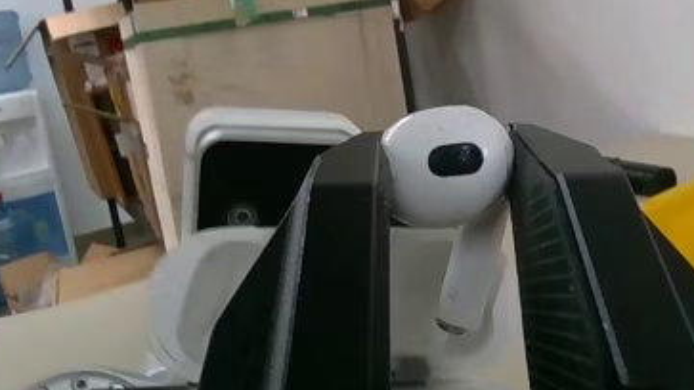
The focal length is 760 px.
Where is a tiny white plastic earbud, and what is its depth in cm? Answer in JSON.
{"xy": [446, 171], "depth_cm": 9.6}
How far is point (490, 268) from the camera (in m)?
0.103
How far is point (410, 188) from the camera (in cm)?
9.6
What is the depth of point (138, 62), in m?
1.104
